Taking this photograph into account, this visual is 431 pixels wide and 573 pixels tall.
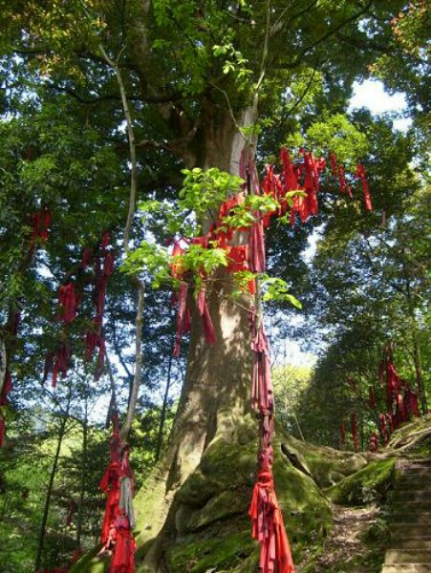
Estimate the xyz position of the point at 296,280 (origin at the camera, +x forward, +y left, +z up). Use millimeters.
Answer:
(13469, -2164, 166)

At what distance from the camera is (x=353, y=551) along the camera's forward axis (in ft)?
14.6

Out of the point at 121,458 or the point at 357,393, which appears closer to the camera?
the point at 121,458

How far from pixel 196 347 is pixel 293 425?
11944mm

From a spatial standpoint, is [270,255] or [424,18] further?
[270,255]

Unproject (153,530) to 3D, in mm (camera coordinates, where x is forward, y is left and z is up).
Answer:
(5773, 710, -2789)

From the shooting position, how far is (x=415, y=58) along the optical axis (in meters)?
9.88

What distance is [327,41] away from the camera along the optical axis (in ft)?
31.7

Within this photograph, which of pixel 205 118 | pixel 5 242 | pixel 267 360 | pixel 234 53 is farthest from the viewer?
pixel 205 118

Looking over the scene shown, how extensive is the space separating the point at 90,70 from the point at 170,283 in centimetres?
666

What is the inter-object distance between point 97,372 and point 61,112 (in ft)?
13.2

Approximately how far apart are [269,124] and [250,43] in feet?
3.88

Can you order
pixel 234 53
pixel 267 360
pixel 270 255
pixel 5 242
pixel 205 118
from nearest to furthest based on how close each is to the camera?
pixel 267 360 < pixel 234 53 < pixel 5 242 < pixel 205 118 < pixel 270 255

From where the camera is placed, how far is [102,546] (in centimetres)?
593

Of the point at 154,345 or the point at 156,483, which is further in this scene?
the point at 154,345

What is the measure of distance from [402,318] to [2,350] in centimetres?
964

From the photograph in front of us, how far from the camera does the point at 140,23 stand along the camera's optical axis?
25.8ft

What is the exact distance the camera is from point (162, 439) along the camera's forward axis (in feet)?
58.0

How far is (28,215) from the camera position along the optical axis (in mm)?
6492

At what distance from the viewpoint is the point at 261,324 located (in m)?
4.30

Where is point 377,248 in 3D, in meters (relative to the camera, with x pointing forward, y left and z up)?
(12.84, -4.10, 0.96)

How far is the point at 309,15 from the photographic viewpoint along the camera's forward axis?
823 cm

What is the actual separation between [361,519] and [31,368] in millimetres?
6049
